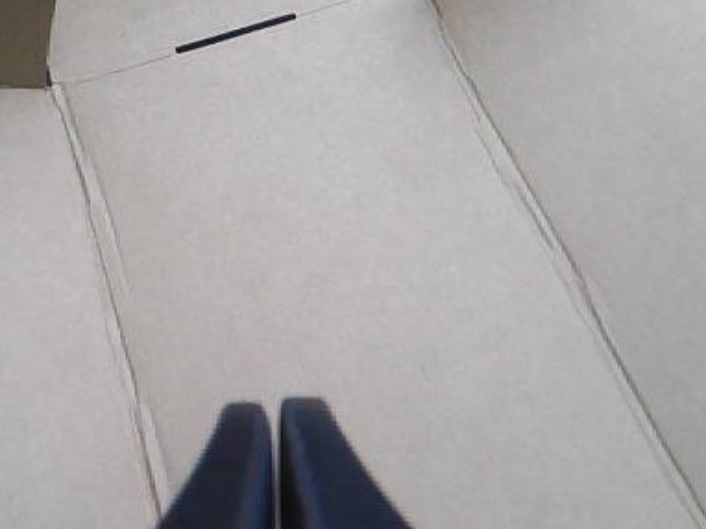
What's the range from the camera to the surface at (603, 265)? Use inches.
About 14.8 inches.
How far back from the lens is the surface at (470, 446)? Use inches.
13.6 inches from the camera.
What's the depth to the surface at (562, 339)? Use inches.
I'd estimate 14.3 inches.
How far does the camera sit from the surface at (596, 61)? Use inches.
16.5 inches from the camera.
